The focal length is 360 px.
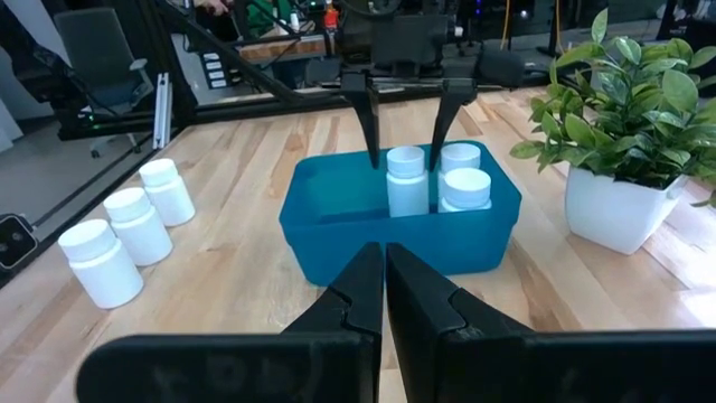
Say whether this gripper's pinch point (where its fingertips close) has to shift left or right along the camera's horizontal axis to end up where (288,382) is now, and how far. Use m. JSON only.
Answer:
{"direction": "left", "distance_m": 0.017}

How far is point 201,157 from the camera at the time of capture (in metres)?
0.599

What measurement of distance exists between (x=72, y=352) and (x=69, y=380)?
2.8 cm

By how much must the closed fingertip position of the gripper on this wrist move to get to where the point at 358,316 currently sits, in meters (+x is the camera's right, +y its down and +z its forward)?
(-0.010, 0.002, -0.045)

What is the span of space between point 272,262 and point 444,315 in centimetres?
30.3

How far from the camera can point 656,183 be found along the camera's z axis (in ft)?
0.837

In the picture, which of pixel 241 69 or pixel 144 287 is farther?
pixel 241 69

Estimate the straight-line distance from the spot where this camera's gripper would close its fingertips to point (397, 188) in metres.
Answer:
0.245

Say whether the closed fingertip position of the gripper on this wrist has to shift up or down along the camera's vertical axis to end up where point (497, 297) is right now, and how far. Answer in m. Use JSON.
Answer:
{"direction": "down", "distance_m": 0.057}

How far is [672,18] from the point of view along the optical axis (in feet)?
12.894

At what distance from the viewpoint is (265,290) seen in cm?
31.9

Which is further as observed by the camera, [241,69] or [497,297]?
[241,69]

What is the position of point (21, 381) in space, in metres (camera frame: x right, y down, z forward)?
(-0.245, 0.133, 0.267)

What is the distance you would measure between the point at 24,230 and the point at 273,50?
152.5cm

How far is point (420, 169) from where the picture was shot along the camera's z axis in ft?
1.134

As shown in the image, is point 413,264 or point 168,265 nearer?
point 413,264

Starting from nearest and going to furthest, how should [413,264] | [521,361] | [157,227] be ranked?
[521,361] → [413,264] → [157,227]

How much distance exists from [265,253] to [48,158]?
419.8cm

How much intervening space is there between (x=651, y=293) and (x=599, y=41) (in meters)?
0.195

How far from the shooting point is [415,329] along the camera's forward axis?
71 millimetres

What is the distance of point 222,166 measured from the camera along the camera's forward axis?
1.830 ft

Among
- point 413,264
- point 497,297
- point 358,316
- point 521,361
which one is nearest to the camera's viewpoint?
point 521,361

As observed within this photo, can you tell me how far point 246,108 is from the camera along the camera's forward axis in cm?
75.7

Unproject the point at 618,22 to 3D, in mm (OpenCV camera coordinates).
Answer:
(3533, -2378, 4863)

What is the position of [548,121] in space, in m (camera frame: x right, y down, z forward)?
(0.145, -0.059, 0.273)

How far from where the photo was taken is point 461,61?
12.12 inches

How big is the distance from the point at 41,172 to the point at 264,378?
4102mm
